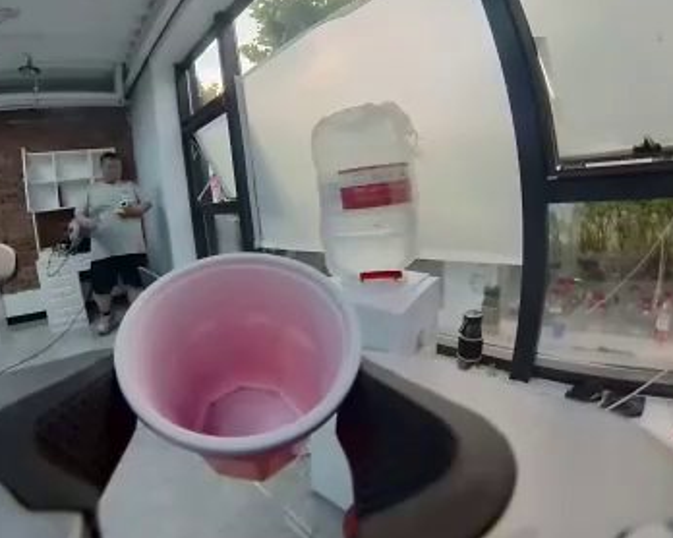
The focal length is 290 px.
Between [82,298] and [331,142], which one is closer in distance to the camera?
[331,142]

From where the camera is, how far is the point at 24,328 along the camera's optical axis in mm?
1987

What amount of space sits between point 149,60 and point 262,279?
3245 mm

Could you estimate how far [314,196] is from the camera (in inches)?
65.07

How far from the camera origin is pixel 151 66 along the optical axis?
6.498 feet

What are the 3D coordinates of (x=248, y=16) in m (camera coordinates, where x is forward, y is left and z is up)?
(1.529, 0.500, 1.784)

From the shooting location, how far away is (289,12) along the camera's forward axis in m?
1.326

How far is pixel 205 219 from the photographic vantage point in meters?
2.650

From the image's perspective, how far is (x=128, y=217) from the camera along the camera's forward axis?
2007 mm

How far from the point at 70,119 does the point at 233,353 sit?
3.977m

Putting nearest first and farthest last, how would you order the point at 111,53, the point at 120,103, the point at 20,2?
the point at 20,2 < the point at 111,53 < the point at 120,103

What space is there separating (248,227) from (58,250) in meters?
2.072

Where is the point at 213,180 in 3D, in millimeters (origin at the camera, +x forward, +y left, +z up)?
(2418, 1101, 797)

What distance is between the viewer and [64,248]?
207.8cm

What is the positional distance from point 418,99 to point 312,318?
1281 millimetres

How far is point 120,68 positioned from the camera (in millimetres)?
2182

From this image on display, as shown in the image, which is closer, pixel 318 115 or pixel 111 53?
pixel 318 115
